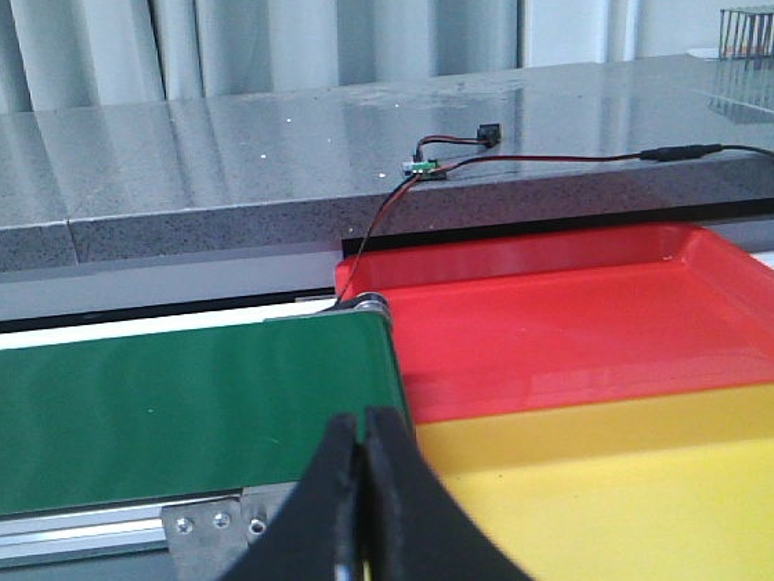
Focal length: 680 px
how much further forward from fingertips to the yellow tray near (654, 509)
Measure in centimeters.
18.8 cm.

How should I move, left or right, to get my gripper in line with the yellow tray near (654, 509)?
Right.

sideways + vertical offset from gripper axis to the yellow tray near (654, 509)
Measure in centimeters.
Right 14.7 cm, down 16.1 cm.

